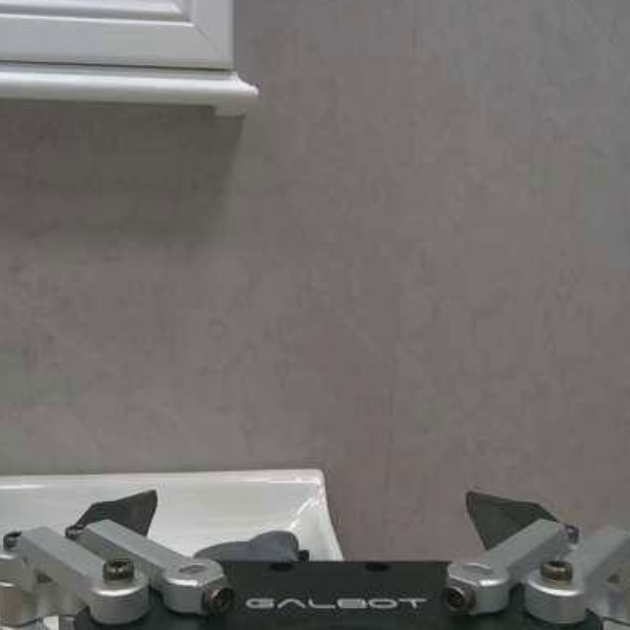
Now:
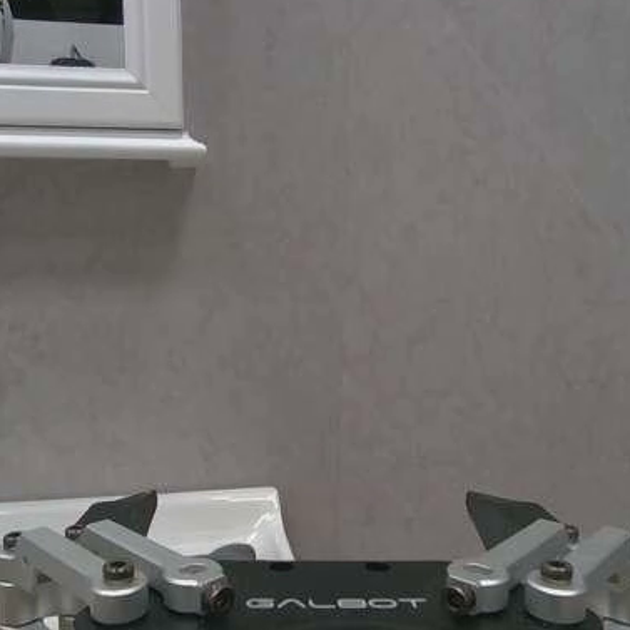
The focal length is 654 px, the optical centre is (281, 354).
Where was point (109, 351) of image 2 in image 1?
[145, 318]
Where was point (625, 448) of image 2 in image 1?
out of view
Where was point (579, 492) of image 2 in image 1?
out of view
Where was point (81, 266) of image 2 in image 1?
[116, 224]
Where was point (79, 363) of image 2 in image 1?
[113, 330]
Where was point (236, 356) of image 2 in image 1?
[282, 327]
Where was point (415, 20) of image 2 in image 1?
out of view
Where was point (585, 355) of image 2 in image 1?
out of view
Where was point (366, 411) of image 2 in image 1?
[422, 391]
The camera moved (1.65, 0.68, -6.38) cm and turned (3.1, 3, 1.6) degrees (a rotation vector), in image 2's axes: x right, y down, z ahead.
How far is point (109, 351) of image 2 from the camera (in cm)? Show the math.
Match in image 1: (145, 318)
Lens distortion: small
Corrected for the turn = (145, 318) rotated by (-3.1, -3, -1.6) degrees = (109, 358)
Disparity in y = 358 − 351 = 7 px, too small to triangulate
Depth ≈ 71.5 cm
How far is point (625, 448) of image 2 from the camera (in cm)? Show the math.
Match in image 1: out of view, so can't triangulate
Depth ≈ 86.2 cm
